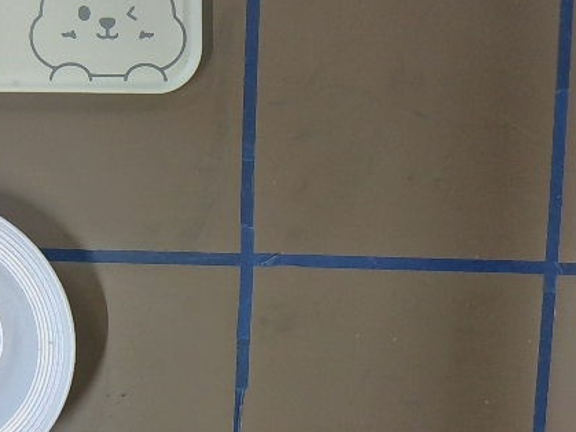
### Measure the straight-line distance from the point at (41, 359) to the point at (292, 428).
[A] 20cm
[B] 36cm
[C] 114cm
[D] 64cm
[A] 20cm

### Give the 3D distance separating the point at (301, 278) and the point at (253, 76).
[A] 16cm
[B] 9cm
[A] 16cm

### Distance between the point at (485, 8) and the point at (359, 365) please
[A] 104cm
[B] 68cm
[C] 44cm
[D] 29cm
[D] 29cm

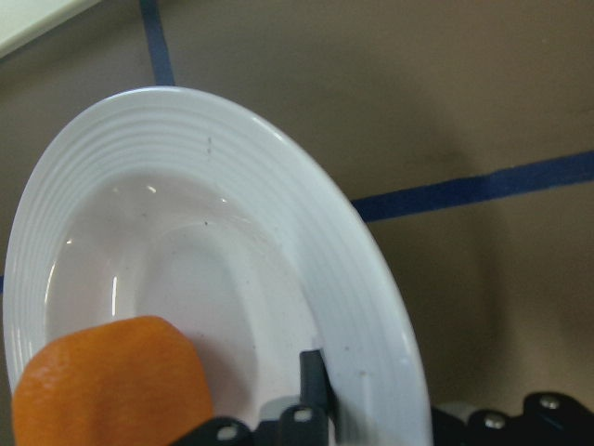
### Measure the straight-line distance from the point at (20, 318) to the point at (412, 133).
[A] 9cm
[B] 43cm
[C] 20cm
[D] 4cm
[C] 20cm

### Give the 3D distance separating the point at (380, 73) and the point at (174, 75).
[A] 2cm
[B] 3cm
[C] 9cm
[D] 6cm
[C] 9cm

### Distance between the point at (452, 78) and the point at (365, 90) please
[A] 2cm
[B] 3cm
[B] 3cm

